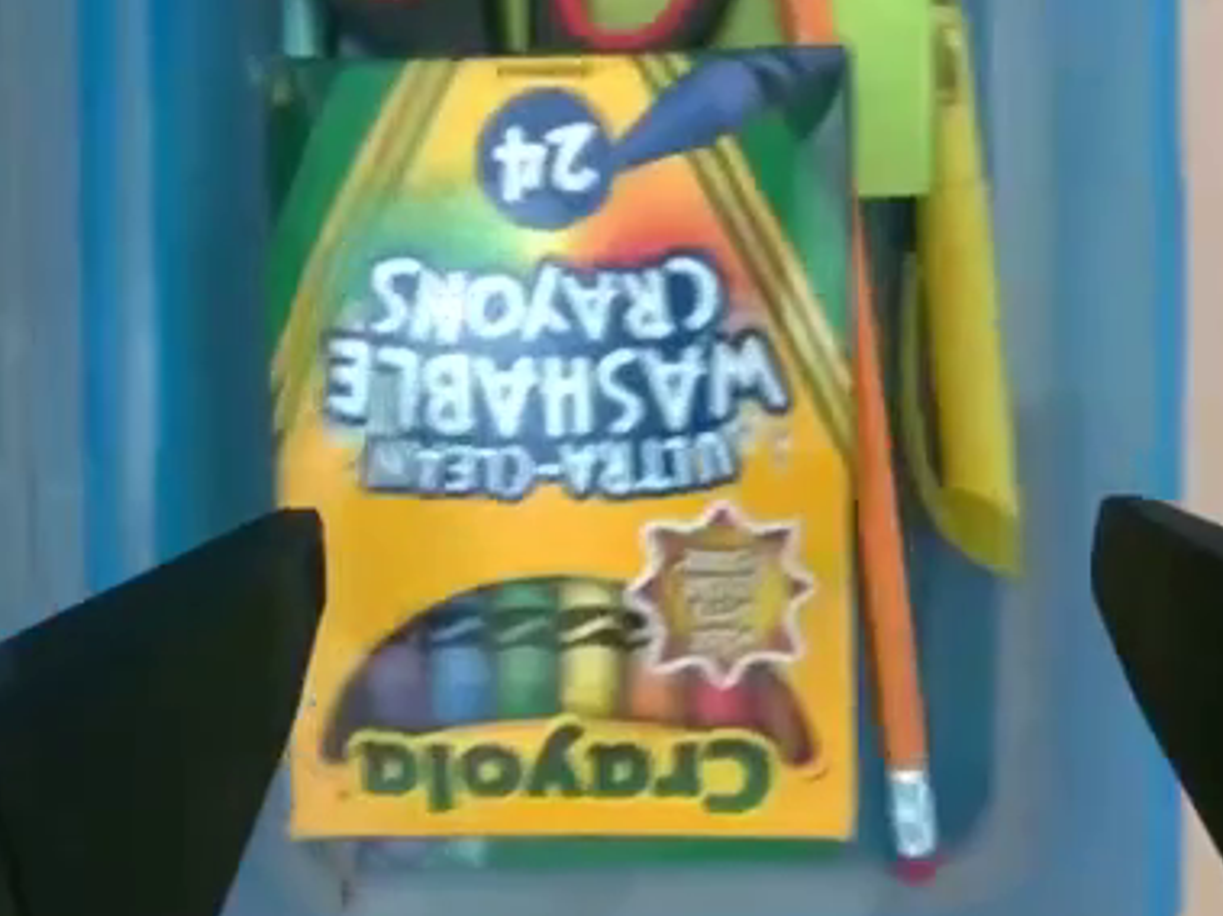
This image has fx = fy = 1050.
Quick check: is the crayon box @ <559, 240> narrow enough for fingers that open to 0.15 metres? yes
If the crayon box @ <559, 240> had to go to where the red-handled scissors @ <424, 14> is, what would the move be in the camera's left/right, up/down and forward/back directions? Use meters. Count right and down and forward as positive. -0.021, -0.037, +0.030
